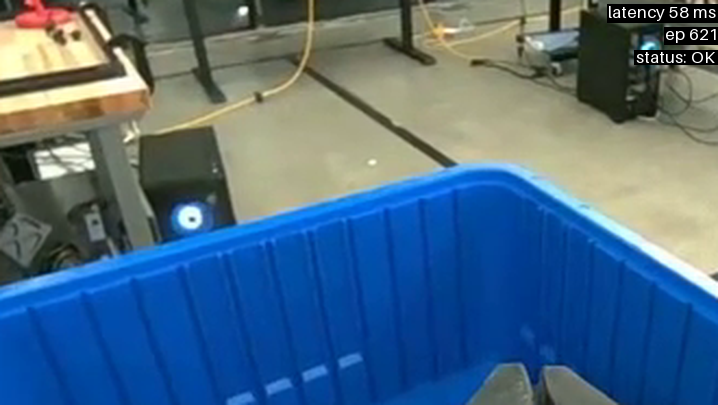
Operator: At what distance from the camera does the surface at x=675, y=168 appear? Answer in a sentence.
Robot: Seen from the camera, the surface at x=675, y=168 lies at a depth of 302 centimetres.
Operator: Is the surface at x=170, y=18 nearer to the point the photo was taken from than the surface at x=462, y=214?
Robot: No
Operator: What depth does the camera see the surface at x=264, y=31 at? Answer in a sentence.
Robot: Looking through the camera, the surface at x=264, y=31 is about 519 centimetres away.
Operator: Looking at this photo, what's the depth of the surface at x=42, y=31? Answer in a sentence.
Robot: The surface at x=42, y=31 appears at a camera distance of 230 centimetres.
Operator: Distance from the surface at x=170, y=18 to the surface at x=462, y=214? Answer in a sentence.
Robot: The Euclidean distance from the surface at x=462, y=214 to the surface at x=170, y=18 measures 485 centimetres.
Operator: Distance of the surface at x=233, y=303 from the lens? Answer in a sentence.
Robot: Looking through the camera, the surface at x=233, y=303 is about 57 centimetres away.
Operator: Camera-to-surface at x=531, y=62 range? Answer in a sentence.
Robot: The estimated depth of the surface at x=531, y=62 from the camera is 456 centimetres.
